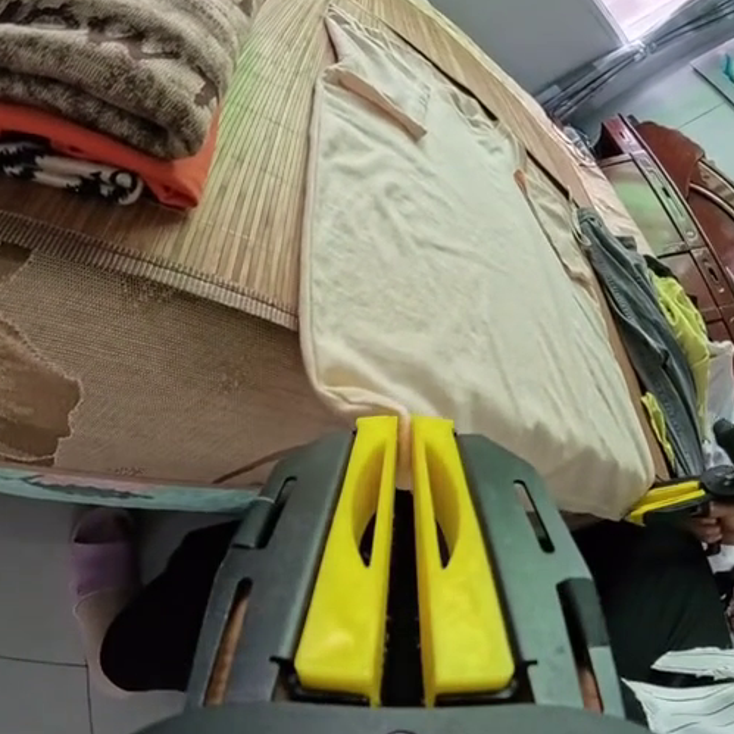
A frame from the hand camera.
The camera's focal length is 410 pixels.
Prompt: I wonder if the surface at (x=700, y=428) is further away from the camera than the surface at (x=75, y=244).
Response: yes

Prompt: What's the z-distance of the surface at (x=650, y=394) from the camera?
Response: about 71.9 cm

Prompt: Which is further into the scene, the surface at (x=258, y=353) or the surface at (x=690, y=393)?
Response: the surface at (x=690, y=393)

